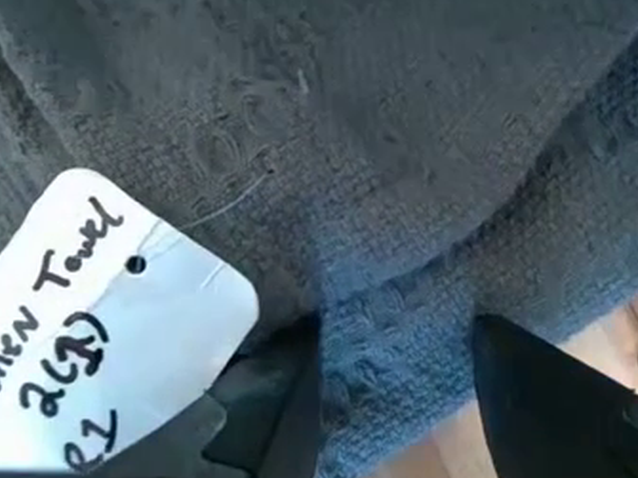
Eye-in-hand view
Input: Along the direction of approach, how far does the fabric at <452, 99> lie ahead of the tips? Measure in m.
Output: 0.033 m.
Input: whats the distance to the white tag at <92, 345> from the gripper fingers
Measure in m.
Output: 0.056 m.
Input: Does the fabric at <452, 99> lie on the left-hand or right-hand side of the gripper?
Output: Right.
